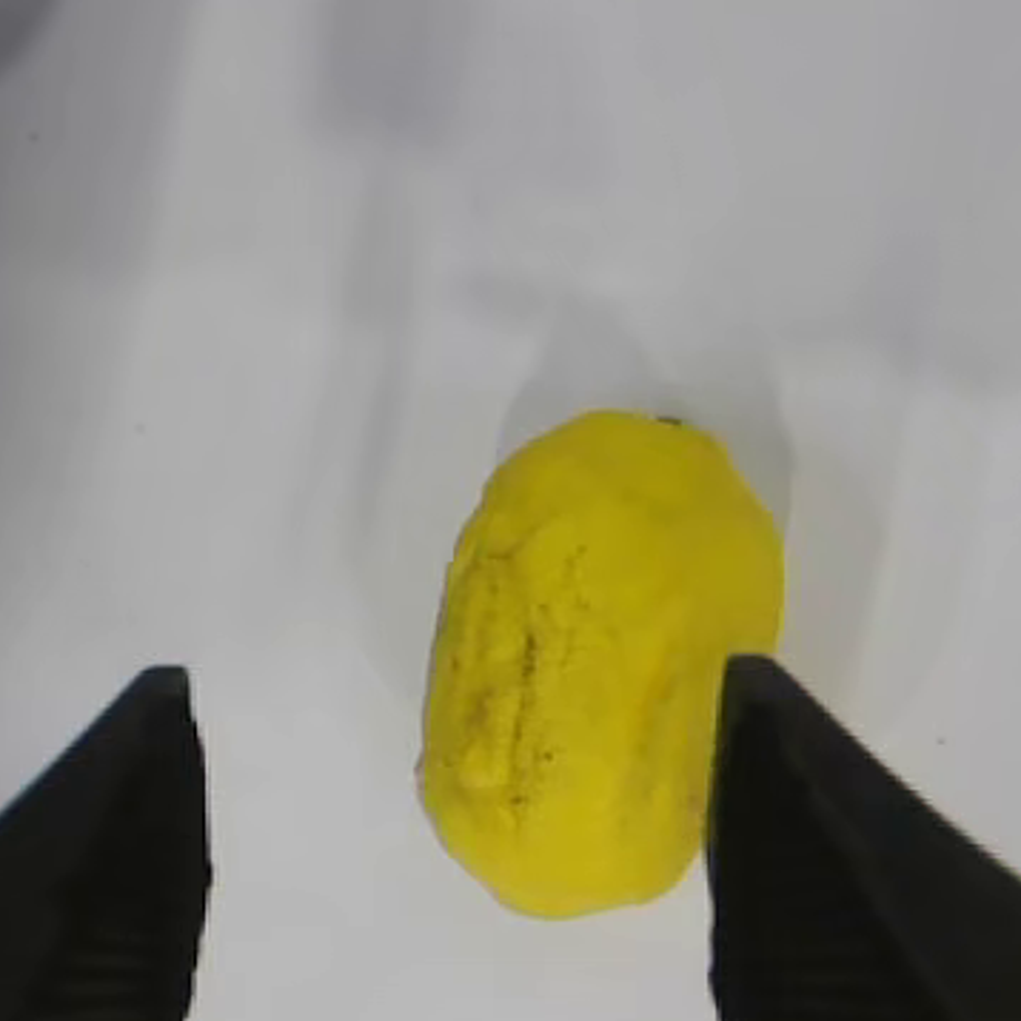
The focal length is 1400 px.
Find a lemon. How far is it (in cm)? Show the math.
Location: (597, 660)
Edges: (500, 902), (683, 423)
Size in pixels = √((683 − 500)² + (902 − 423)²) = 513 px
Physical size ≈ 6.7 cm
Depth = focal length × physical size ÷ size in pixels = 1400 × 6.7 ÷ 513 = 18.3 cm
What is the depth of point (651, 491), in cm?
17.5
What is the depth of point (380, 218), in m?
0.234
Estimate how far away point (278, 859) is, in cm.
22.6
